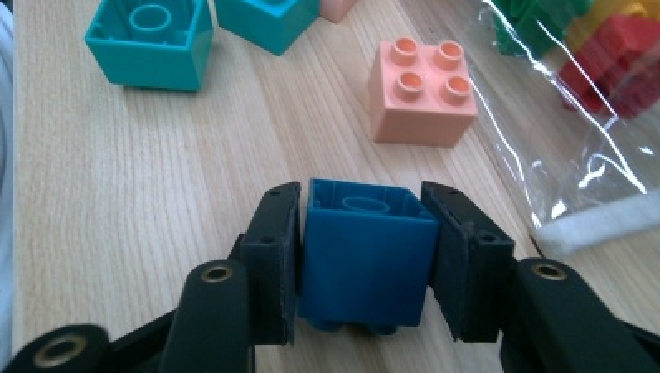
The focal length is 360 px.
Measured in 3D, the distance from the point at 577,203 to the point at 20,105 is 20 cm.
Going straight from the point at 587,17 to the point at 329,262 covers 15 cm.
Measured from the camera, the point at 577,203 is 13 cm away.
The image puts the point at 629,101 at a depth of 14 cm.
Of the point at 20,105 and the point at 329,262, the more distant from the viewpoint is the point at 20,105.
When the point at 113,226 and the point at 587,17 are compared by camera distance, the farther is the point at 587,17.
